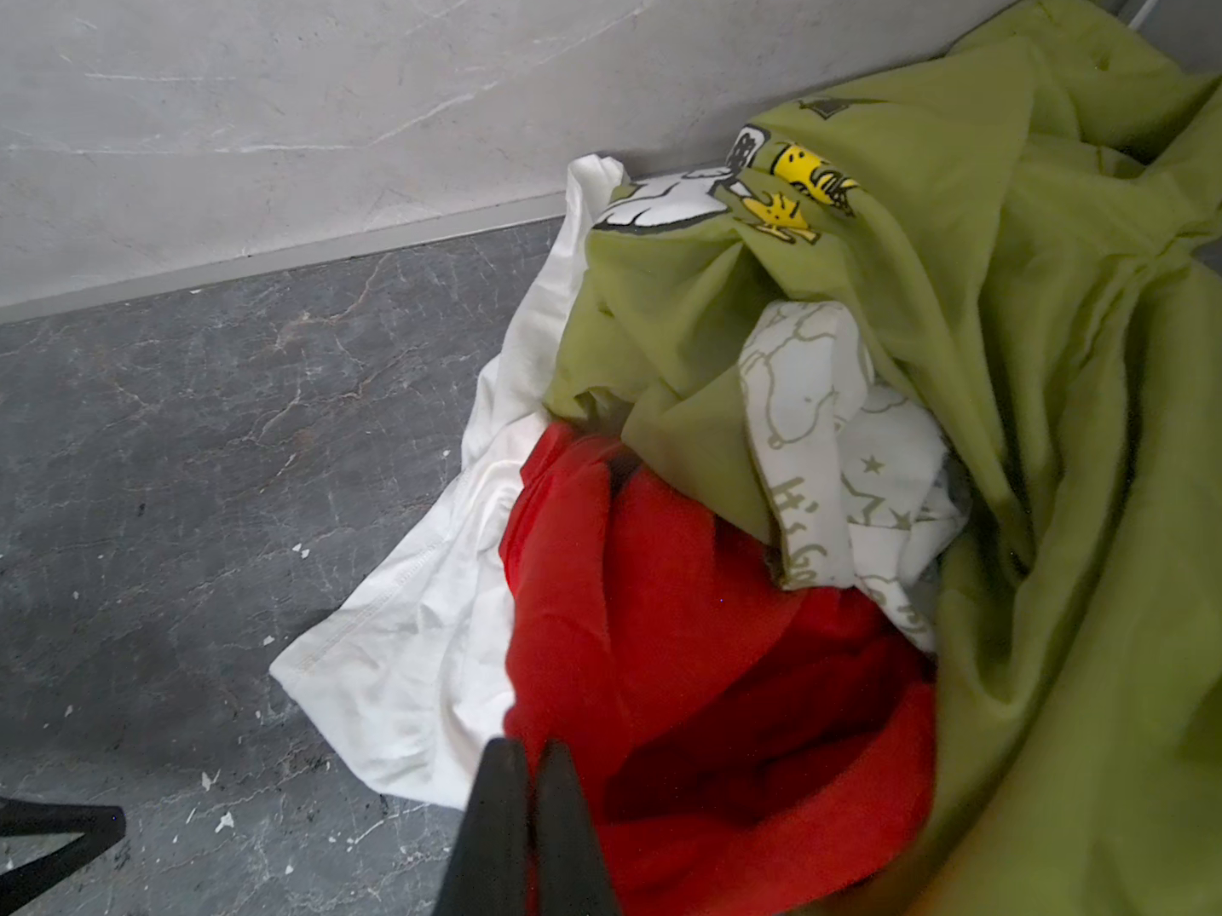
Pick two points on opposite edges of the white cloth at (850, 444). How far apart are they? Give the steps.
True size ≈ 10.9 cm
Edge pixels: (818, 303), (890, 618)
Size in the image = sqrt((890 - 818)^2 + (618 - 303)^2) = 323 px
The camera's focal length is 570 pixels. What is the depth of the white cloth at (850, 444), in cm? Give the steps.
Depth = focal length * true size / size in the image = 570 * 10.9 / 323 = 19.2 cm
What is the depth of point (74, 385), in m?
0.456
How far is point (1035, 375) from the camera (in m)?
0.205
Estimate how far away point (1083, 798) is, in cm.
16.9
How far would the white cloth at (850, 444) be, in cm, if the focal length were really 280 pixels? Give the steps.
Depth = focal length * true size / size in the image = 280 * 10.9 / 323 = 9.4 cm
